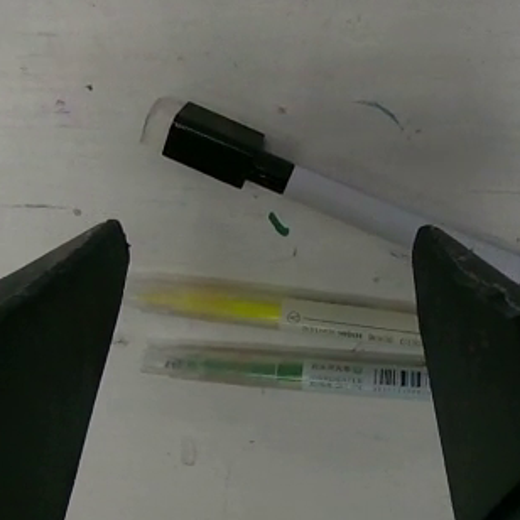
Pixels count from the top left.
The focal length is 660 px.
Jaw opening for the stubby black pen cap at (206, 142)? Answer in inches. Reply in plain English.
The width of the stubby black pen cap at (206, 142) is 0.6 in.
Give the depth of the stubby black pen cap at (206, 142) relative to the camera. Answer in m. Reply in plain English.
The stubby black pen cap at (206, 142) has a depth from the camera of 0.172 m.
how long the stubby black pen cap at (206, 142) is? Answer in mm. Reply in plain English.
The actual length of the stubby black pen cap at (206, 142) is close to 24 mm.
